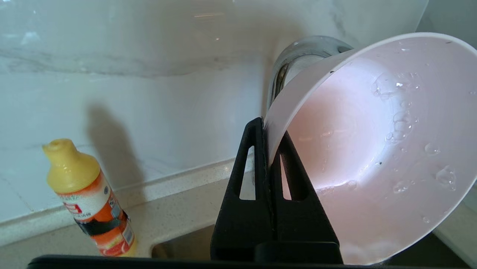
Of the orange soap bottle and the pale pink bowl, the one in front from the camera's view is the pale pink bowl.
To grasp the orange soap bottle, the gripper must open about 57 mm.
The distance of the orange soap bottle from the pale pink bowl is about 325 mm.
